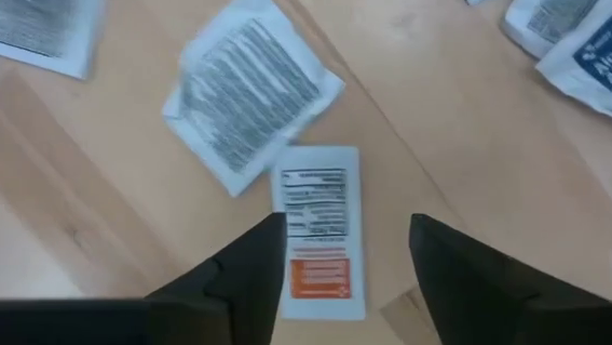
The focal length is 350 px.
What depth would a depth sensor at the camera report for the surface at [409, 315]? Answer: ~0.125 m.
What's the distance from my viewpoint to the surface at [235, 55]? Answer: ~0.118 m.
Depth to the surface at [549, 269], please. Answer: ~0.118 m.
